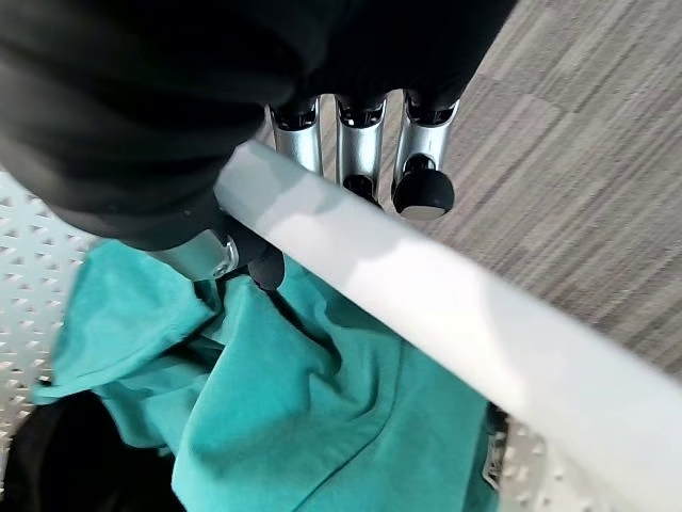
Input: Say the depth of point (530, 278). I need it in centimeters. Format: JSON
Output: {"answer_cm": 61.7}
Input: Work out how far point (489, 182) is from point (544, 63). I need it in centimeters. Format: JSON
Output: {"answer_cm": 22.9}
Input: camera to point (544, 63) distance pls
I need it in centimeters. Format: JSON
Output: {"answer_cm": 62.5}
Input: What depth would a depth sensor at the camera report for point (489, 182)? I need it in centimeters. Format: JSON
Output: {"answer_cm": 67.4}
Input: How far away does point (553, 333) sit from the point where this was shot? I need it in centimeters. Format: JSON
Output: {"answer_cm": 7.3}
